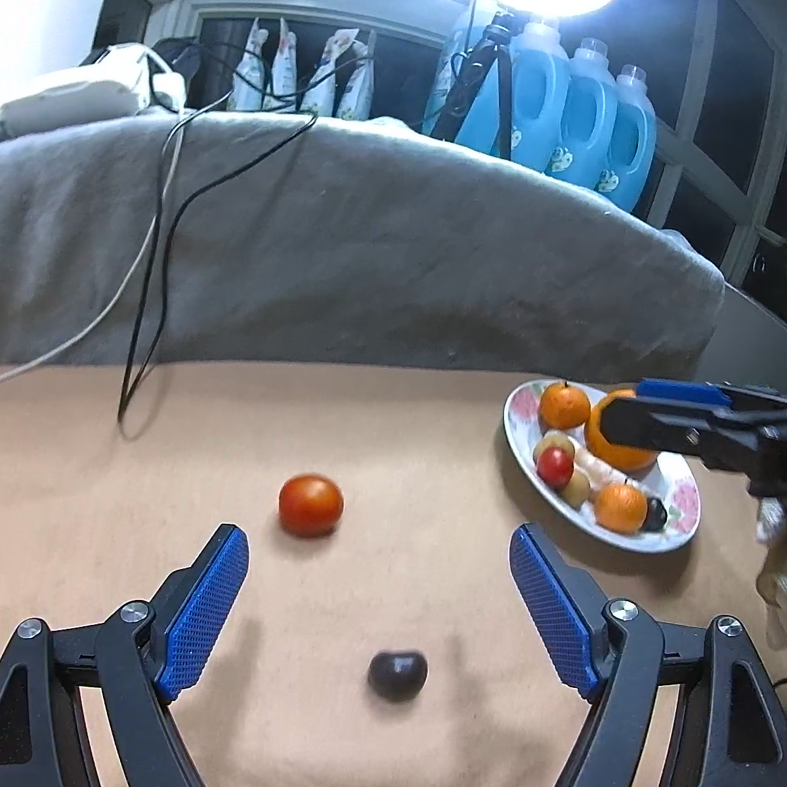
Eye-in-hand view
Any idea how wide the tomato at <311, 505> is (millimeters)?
Around 33 millimeters.

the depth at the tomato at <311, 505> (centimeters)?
Around 19.3 centimeters.

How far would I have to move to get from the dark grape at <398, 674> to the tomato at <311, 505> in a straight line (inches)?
Around 3.6 inches.

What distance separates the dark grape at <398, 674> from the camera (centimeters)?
Around 14.1 centimeters.

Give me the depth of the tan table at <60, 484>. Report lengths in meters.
Around 0.180 meters.

